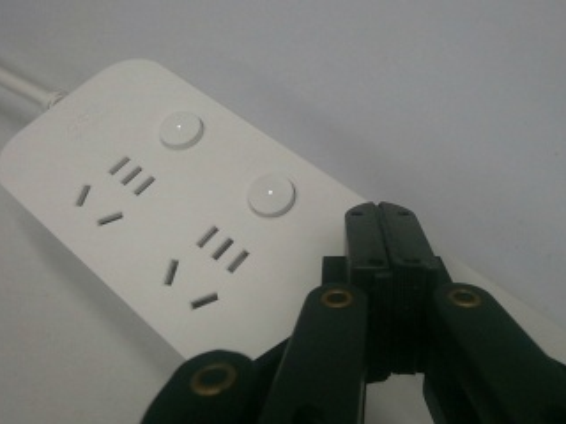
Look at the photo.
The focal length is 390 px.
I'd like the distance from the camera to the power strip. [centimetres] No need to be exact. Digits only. 12
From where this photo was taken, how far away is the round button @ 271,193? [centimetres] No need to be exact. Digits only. 12
